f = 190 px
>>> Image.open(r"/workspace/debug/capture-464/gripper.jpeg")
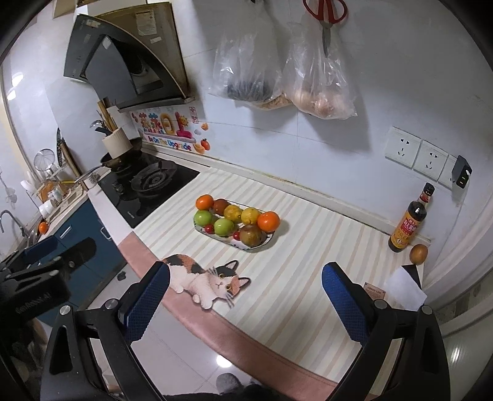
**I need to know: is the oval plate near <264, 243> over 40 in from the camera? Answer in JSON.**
{"estimate": false}

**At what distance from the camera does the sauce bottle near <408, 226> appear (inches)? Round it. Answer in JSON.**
{"estimate_in": 15}

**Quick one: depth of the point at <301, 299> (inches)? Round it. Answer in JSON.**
{"estimate_in": 17}

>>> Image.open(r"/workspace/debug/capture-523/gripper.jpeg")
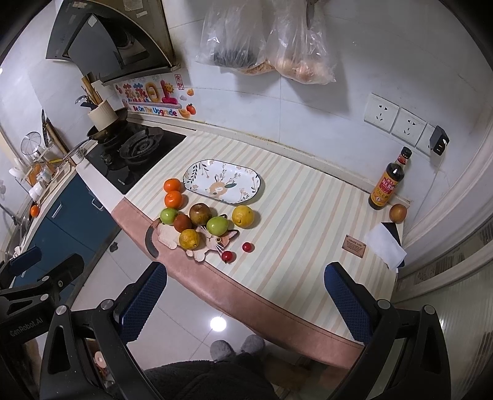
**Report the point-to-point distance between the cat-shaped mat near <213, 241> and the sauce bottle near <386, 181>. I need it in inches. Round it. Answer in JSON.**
{"estimate_in": 22}

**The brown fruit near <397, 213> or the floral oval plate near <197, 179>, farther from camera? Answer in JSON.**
{"estimate": "floral oval plate"}

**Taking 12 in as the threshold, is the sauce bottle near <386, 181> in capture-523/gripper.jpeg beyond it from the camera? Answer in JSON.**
{"estimate": true}

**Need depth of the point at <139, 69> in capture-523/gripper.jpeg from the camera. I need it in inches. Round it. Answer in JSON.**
{"estimate_in": 23}

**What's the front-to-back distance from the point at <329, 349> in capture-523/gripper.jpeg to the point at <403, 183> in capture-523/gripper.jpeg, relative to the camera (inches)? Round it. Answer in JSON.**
{"estimate_in": 5}

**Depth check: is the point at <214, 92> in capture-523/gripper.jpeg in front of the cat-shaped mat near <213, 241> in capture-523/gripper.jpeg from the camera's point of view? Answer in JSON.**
{"estimate": false}

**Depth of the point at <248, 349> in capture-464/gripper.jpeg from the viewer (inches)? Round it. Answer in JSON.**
{"estimate_in": 14}

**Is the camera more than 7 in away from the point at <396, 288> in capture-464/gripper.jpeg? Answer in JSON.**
{"estimate": true}

